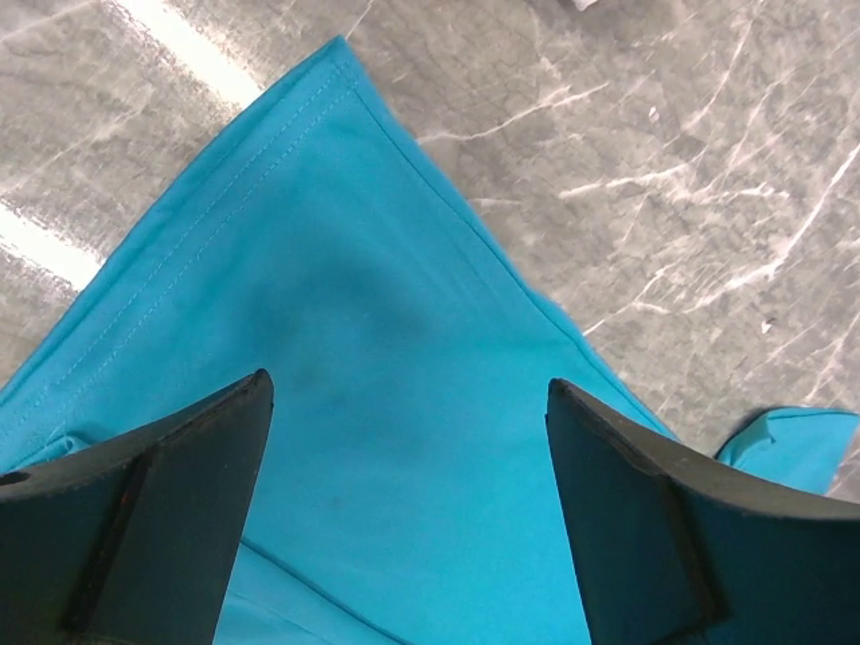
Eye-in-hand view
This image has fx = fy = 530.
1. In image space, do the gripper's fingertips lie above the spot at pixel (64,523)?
Yes.
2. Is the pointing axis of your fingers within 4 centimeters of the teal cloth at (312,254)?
no
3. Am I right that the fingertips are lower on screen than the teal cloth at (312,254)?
Yes.
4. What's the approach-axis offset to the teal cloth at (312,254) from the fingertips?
The along-axis distance from the fingertips to the teal cloth at (312,254) works out to 8.4 centimeters.
